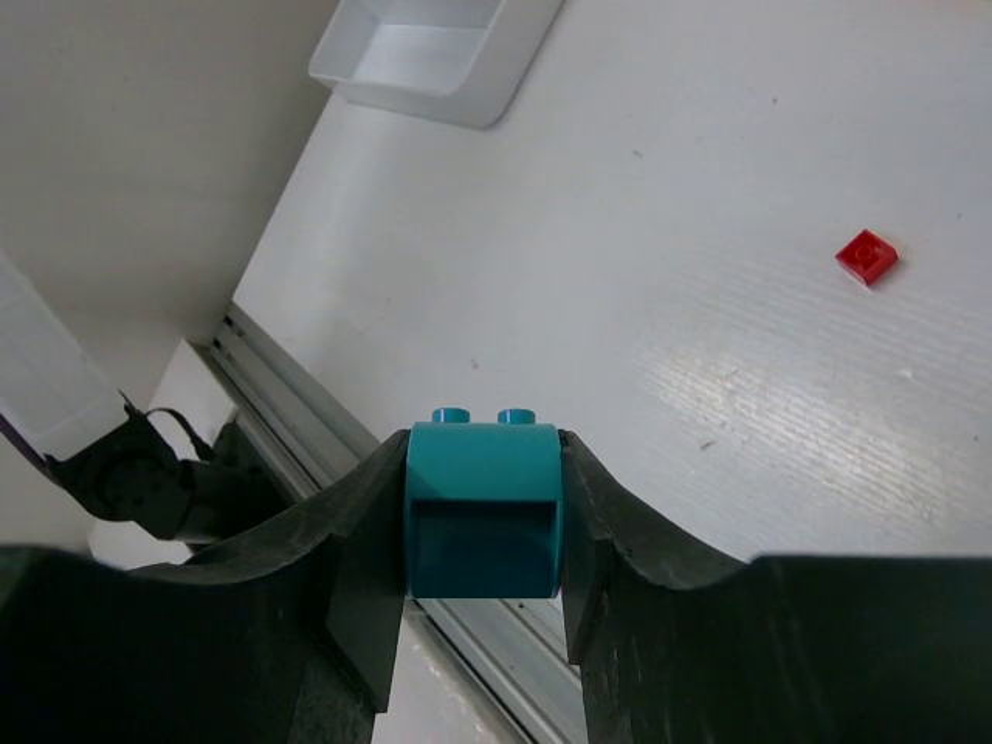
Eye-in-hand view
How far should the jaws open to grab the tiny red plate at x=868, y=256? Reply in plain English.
Edge to edge, the tiny red plate at x=868, y=256 spans 1.9 cm.
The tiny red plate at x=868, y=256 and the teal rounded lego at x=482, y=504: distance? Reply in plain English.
The real-world distance between the tiny red plate at x=868, y=256 and the teal rounded lego at x=482, y=504 is approximately 21.1 cm.
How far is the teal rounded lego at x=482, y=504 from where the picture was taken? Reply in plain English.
The distance from the camera to the teal rounded lego at x=482, y=504 is 12.0 cm.
